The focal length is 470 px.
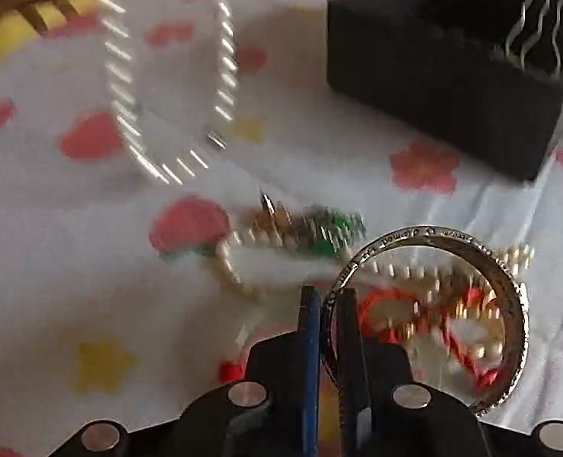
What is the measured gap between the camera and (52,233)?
0.200m

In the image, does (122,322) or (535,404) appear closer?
(535,404)

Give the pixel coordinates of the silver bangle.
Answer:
(437, 321)

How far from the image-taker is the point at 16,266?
0.189 m

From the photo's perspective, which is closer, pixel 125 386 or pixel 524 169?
pixel 125 386

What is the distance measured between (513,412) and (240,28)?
29.5 centimetres

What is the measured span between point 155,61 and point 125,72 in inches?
0.86

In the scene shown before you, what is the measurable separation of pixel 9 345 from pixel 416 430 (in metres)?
0.164

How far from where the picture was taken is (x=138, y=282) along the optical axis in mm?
181

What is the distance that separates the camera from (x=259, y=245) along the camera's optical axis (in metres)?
0.189

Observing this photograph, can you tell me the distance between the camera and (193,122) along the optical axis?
9.65 inches

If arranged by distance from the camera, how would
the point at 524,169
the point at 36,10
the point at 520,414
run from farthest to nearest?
the point at 36,10, the point at 524,169, the point at 520,414

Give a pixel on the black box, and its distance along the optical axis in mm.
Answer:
(468, 55), 176 mm

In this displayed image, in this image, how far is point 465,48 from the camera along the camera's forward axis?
0.572 ft

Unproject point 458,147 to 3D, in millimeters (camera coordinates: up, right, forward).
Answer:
(38, 85, 213)

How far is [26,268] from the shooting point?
18.8cm

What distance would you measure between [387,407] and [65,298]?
0.493 feet

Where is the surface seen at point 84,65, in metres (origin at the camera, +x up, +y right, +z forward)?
(0.114, -0.144, 0.303)

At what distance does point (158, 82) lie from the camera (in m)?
0.275
